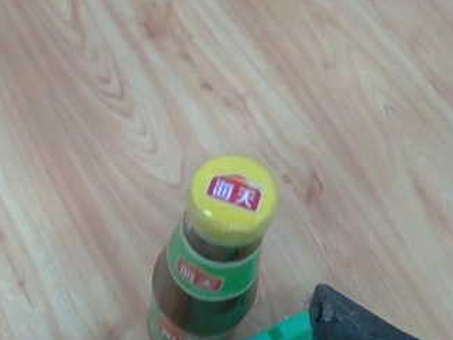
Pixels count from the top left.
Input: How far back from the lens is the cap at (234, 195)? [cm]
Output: About 21.7 centimetres.
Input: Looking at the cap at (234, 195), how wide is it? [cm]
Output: About 3.0 centimetres.
